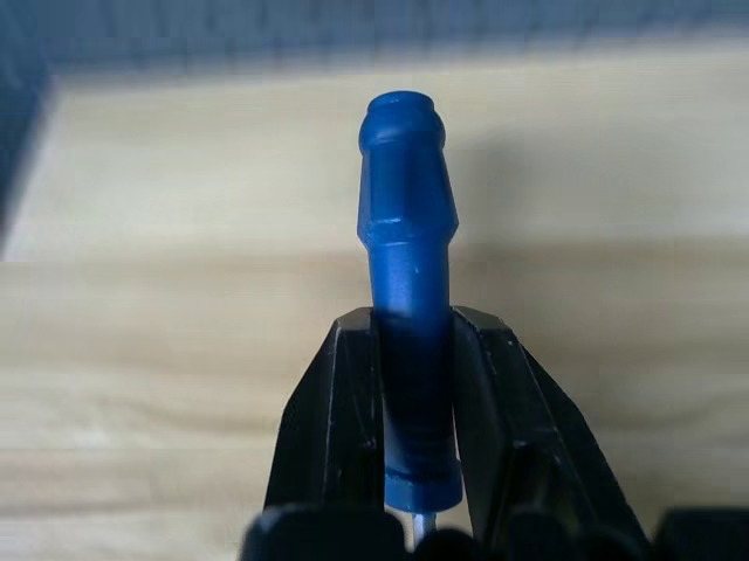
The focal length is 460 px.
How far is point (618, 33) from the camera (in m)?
0.221
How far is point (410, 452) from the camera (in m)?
0.092
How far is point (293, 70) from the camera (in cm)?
25.6
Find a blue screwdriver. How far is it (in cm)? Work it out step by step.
Location: (406, 293)
Edges: (406, 91), (412, 512)
Apparent span = √((412 - 406)² + (512 - 91)²) = 421 px
True span ≈ 8.7 cm
Distance = focal length · true span / apparent span = 460 · 8.7 / 421 = 9.5 cm
